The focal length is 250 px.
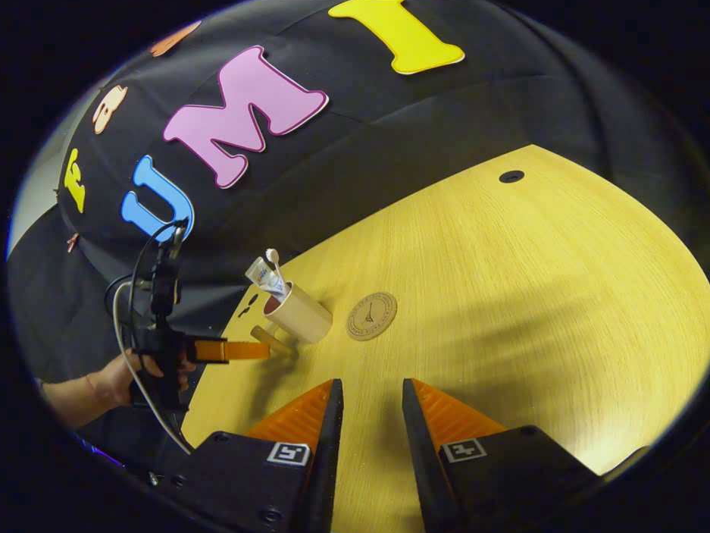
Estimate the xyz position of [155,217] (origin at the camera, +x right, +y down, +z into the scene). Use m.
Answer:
(-0.651, -0.189, 0.583)

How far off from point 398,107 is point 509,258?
0.404 metres

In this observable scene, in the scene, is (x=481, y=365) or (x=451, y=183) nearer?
(x=481, y=365)

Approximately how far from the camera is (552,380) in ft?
0.405

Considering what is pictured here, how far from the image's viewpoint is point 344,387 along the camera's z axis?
26.6 cm

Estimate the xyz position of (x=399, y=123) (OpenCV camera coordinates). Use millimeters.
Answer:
(92, -347, 429)

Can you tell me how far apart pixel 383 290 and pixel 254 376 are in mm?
341

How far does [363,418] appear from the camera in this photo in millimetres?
214

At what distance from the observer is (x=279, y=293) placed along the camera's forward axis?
1.197 feet

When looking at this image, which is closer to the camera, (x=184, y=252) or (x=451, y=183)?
(x=451, y=183)

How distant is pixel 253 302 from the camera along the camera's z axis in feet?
2.628

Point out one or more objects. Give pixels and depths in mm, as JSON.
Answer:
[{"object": "cup", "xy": [304, 318], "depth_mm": 356}]

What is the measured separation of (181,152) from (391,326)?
2.194ft

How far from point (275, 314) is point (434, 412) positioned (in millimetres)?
285

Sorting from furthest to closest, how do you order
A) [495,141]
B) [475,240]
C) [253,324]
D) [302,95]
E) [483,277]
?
[253,324] > [495,141] > [302,95] > [475,240] > [483,277]

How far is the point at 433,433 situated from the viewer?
8.0cm

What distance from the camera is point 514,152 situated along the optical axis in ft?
1.379

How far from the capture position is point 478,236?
12.50 inches
